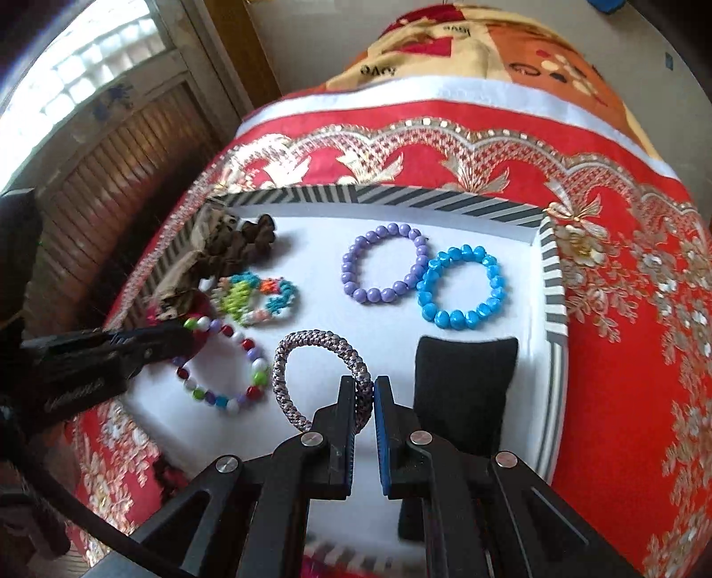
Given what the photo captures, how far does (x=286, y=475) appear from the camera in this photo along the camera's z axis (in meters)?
0.060

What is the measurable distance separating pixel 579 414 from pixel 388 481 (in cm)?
13.5

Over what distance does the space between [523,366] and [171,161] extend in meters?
0.664

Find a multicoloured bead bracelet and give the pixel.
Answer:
[240, 391]

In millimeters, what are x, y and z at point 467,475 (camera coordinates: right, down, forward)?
(31, 45, 64)

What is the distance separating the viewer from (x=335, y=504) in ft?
0.407

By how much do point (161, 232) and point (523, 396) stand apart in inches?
18.82

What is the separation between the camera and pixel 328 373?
0.164 m

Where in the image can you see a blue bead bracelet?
(445, 318)

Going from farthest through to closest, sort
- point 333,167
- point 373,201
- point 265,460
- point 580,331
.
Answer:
point 333,167, point 373,201, point 580,331, point 265,460

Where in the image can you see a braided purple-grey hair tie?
(307, 340)

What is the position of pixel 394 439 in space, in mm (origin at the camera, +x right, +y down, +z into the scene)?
(11, 38, 78)

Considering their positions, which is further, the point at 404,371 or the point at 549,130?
the point at 549,130

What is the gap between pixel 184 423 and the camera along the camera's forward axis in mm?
167

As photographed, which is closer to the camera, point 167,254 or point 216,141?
point 167,254

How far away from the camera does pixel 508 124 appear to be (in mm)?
210

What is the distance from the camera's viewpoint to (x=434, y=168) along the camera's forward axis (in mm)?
233

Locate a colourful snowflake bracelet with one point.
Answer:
(249, 298)

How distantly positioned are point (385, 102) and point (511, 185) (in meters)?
0.187

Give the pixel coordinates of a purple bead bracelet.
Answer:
[356, 284]

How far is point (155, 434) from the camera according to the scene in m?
0.142

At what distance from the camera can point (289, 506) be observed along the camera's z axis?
5.0 cm
